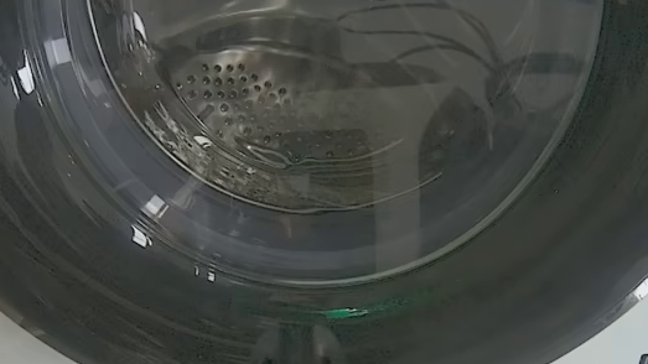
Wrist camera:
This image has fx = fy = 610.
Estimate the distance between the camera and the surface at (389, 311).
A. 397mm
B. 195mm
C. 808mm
A

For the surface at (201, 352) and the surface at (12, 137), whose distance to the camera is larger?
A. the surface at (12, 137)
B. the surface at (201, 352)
B

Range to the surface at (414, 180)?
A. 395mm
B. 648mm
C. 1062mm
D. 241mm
A

